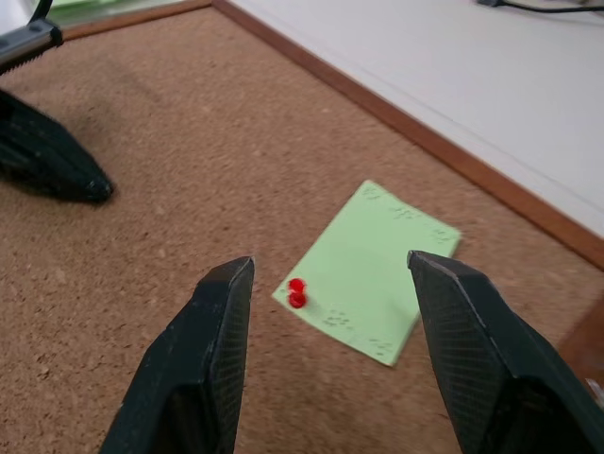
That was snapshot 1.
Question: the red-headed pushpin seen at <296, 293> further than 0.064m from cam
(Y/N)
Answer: Y.

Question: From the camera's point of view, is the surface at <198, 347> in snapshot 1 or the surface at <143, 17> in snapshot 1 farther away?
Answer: The surface at <143, 17> in snapshot 1.

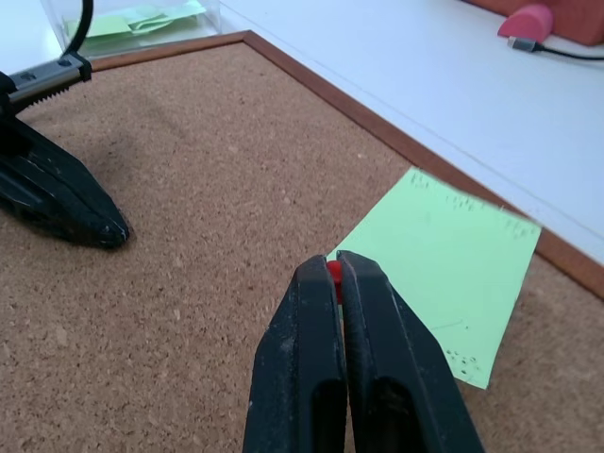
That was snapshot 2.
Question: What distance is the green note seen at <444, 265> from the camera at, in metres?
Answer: 0.146m.

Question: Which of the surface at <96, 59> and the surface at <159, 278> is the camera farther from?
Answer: The surface at <96, 59>.

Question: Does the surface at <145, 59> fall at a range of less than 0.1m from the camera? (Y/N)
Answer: N.

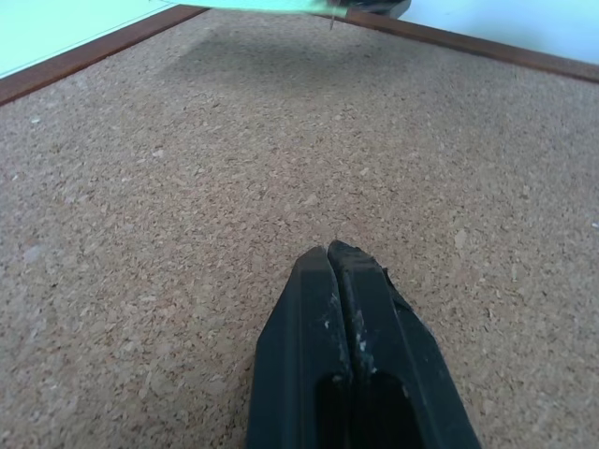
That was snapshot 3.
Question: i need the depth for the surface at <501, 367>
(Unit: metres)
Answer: 0.088m.

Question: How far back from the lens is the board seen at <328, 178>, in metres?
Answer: 0.129m.

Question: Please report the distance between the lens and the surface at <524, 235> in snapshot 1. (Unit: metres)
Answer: 0.173m.

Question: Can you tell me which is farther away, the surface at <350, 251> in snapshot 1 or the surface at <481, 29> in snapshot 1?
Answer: The surface at <481, 29> in snapshot 1.

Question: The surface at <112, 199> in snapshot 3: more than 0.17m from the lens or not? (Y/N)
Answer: N.

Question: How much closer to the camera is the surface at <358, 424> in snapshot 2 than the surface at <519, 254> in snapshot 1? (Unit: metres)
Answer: 0.102m.

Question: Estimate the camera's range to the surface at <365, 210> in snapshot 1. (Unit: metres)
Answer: 0.179m.

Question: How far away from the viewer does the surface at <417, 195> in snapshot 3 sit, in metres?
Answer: 0.125m.

